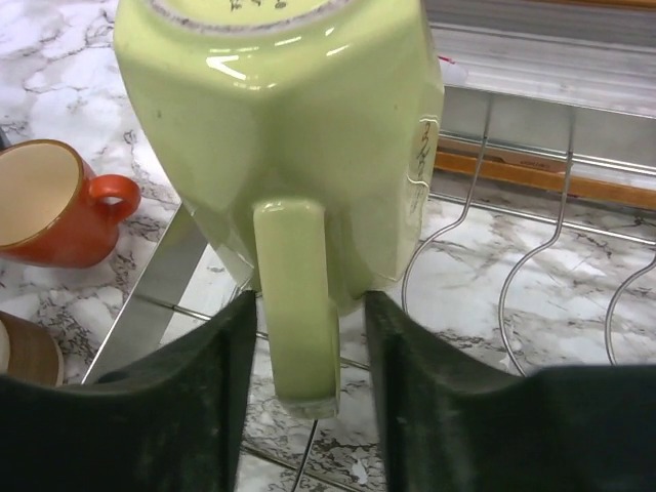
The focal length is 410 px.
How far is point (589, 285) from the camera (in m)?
0.206
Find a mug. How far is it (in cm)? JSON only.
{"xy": [290, 115], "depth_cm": 6.9}
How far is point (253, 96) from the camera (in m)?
0.067
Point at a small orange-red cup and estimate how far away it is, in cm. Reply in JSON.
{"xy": [59, 215], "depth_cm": 18.7}
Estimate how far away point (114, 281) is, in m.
0.231
